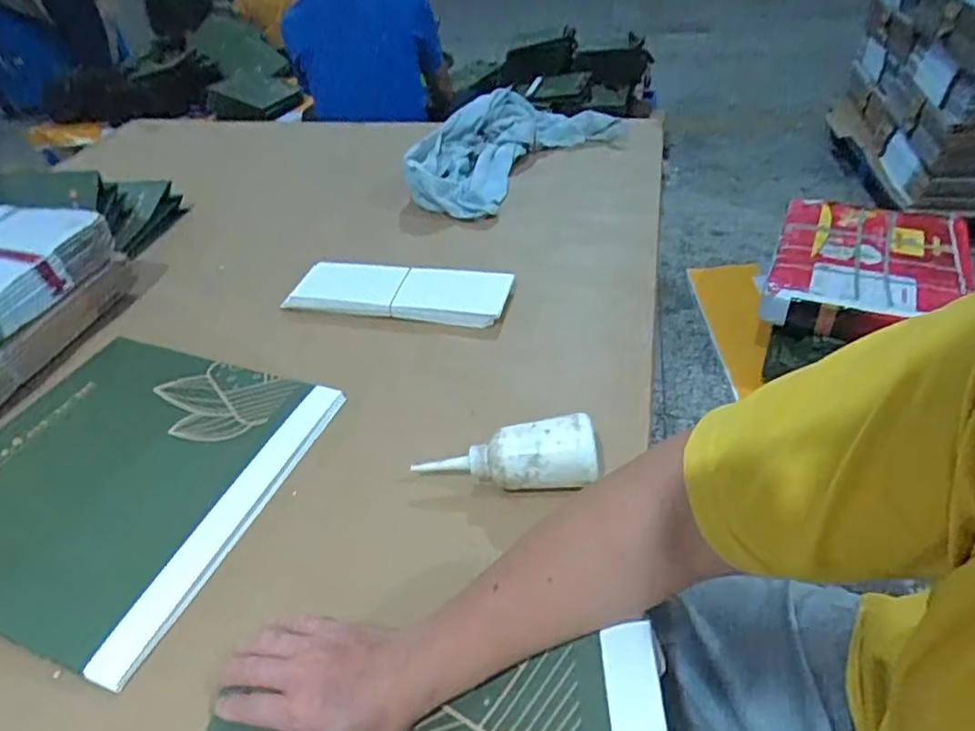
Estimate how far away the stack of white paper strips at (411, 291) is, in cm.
81.5
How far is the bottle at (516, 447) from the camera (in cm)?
55.5
